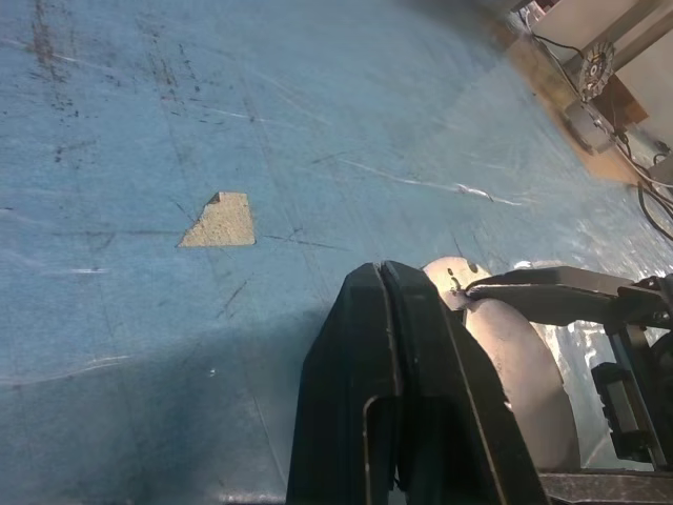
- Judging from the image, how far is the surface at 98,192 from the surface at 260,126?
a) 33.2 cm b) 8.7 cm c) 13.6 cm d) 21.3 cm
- b
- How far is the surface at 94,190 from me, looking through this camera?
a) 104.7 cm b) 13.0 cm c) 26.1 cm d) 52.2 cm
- b
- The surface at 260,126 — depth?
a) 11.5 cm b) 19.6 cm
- b
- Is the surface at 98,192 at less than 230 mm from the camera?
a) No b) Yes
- b
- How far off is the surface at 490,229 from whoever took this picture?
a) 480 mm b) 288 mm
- b
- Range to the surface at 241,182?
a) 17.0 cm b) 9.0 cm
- a
